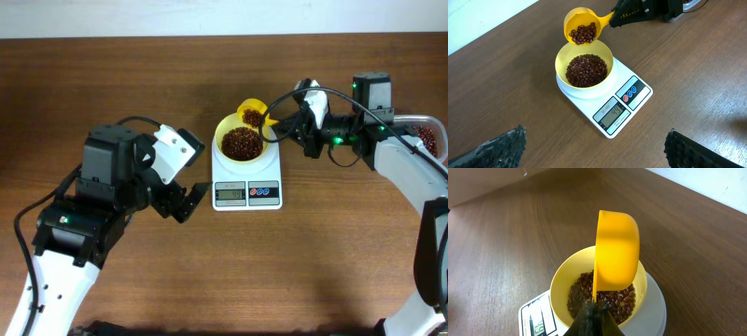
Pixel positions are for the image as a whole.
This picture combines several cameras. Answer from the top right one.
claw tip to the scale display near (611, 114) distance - 0.24 m
